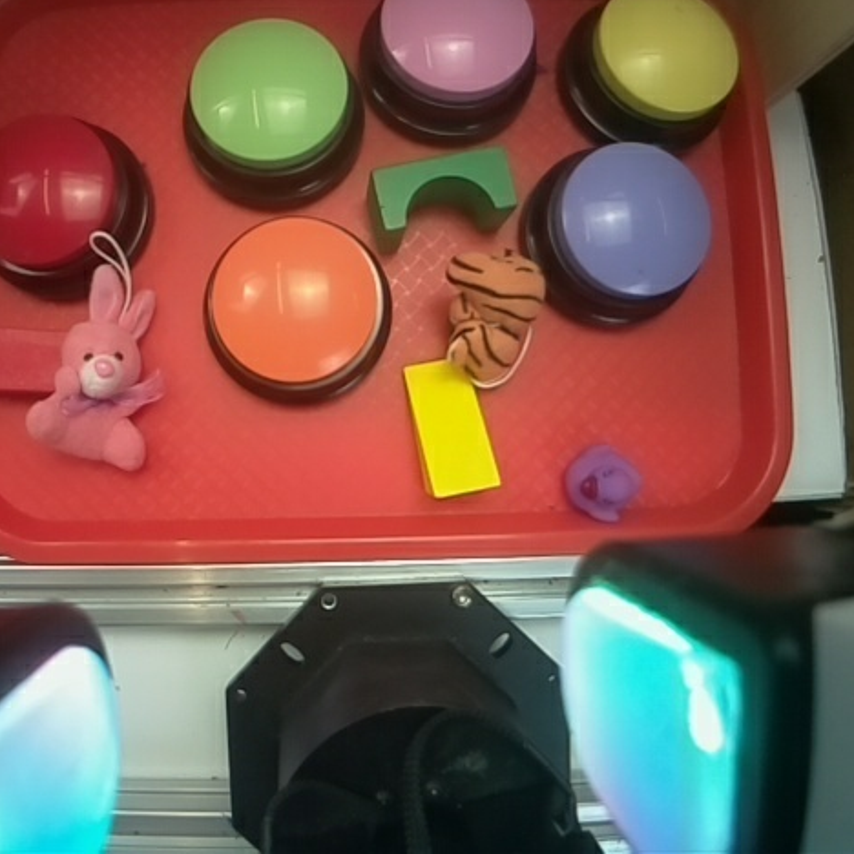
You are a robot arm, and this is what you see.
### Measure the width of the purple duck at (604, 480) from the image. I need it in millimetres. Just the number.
33

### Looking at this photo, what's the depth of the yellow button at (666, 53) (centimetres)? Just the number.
26.1

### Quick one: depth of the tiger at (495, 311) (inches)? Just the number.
10.3

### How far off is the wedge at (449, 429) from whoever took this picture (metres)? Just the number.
0.278

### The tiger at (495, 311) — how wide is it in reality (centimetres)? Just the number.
3.7

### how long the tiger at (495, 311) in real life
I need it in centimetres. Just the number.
5.9

